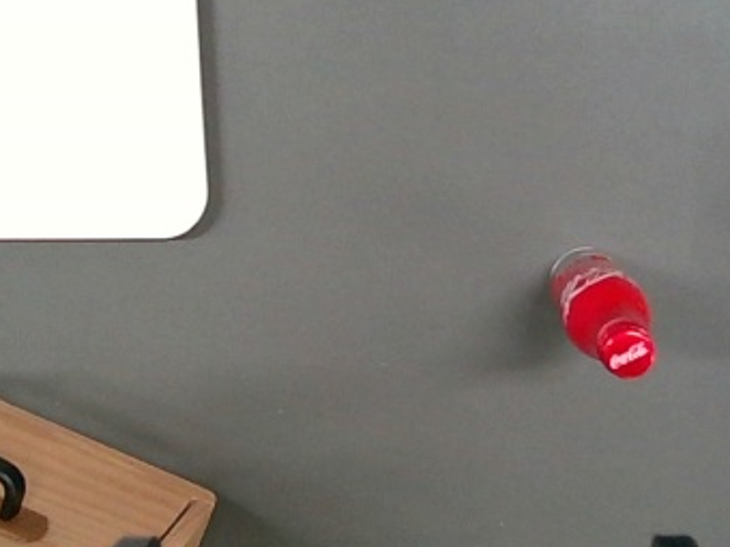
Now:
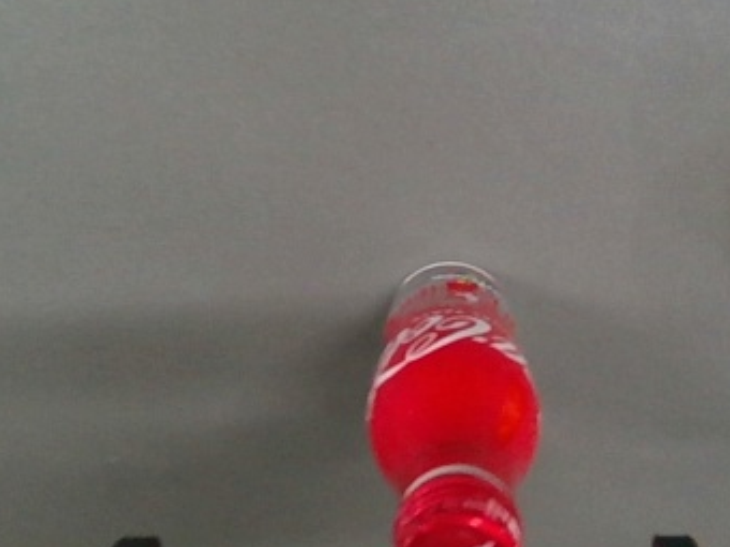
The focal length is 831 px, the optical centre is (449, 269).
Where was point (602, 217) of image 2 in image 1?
[674, 223]
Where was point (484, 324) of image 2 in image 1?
[619, 272]
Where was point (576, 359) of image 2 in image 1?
[658, 306]
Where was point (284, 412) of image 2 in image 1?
[485, 336]
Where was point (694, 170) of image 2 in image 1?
[728, 196]
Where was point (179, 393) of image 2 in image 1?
[424, 323]
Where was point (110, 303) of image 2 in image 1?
[389, 269]
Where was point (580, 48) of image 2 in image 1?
[663, 126]
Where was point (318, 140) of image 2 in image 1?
[513, 177]
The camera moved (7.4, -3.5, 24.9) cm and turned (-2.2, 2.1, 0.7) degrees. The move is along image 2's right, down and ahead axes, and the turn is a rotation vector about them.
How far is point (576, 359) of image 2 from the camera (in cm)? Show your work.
Match in image 1: (658, 306)
Lens distortion: small
With the camera's turn undone = (658, 306) rotated by (2.2, -2.1, -0.7) degrees = (626, 272)
Shift in y = 272 - 359 = -87 px
Pixels from centre = 272 - 269 = 3 px
Depth = (focal length * move down - pixels from centre * move ahead) / shift = (831 * (-3.5) - 3 * 24.9) / (-87) = (-2908.5 - 74.7) / (-87) = -2983.2 / (-87) = 34.3 cm
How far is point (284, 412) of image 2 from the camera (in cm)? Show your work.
Match in image 1: (485, 336)
Lens distortion: small
With the camera's turn undone = (485, 336) rotated by (2.2, -2.1, -0.7) degrees = (455, 304)
Shift in x = 455 - 284 = 171 px
Pixels from centre = 455 - 449 = 6 px
Depth = (focal length * move right - pixels from centre * move ahead) / shift = (831 * 7.4 - 6 * 24.9) / 171 = (6149.4 - 149.4) / 171 = 6000 / 171 = 35.1 cm
